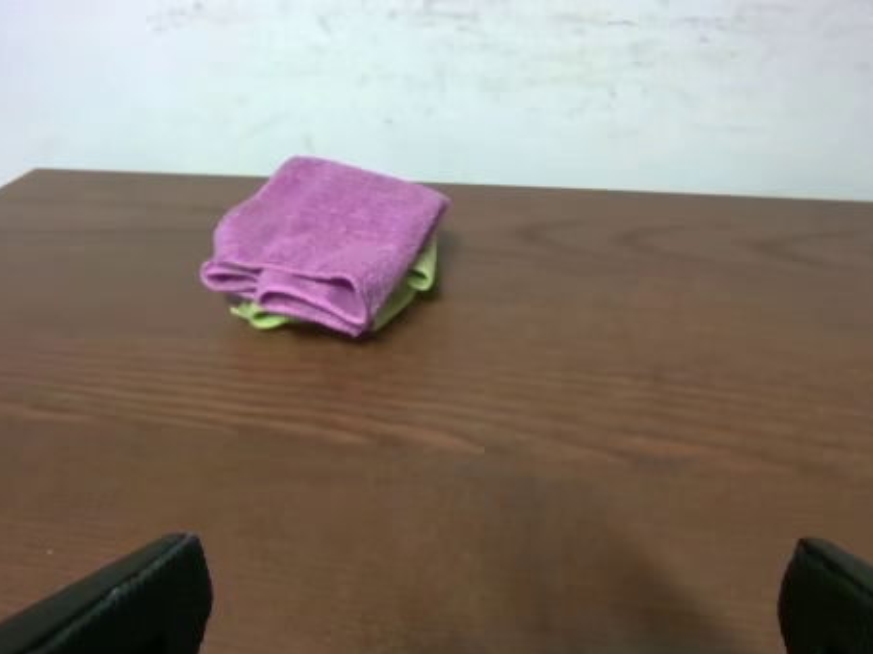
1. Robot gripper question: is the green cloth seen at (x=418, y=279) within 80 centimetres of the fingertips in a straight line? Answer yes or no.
Yes.
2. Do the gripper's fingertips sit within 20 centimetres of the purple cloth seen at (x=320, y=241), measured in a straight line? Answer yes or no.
No.
